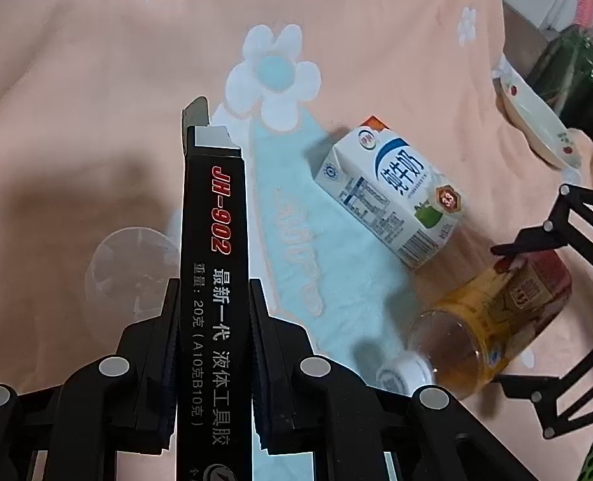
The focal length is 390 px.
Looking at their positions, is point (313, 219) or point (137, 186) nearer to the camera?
point (137, 186)

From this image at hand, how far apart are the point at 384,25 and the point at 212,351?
1.170 feet

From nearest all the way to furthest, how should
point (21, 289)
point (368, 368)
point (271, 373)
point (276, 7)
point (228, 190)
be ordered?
point (271, 373) → point (228, 190) → point (21, 289) → point (368, 368) → point (276, 7)

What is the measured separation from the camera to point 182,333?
0.094 metres

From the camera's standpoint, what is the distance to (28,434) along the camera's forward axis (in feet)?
0.202

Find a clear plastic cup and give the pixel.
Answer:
[125, 271]

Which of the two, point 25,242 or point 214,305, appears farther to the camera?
point 25,242

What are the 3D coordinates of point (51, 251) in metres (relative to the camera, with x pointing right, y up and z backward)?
(-0.141, -0.010, -0.196)

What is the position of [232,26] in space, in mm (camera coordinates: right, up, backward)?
(-41, 153, -248)

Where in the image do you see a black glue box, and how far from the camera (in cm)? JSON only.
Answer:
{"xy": [213, 322], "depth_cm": 9.8}

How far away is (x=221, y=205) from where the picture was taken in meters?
0.112

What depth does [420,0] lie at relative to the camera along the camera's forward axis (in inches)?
13.29

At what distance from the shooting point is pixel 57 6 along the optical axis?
0.155 meters

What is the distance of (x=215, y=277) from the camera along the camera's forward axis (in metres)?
0.103

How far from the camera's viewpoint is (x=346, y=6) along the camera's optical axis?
0.314 meters

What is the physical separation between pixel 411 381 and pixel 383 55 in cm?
30.1

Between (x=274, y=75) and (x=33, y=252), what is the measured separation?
0.758ft

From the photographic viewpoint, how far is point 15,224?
19.1cm

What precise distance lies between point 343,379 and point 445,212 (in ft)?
0.748
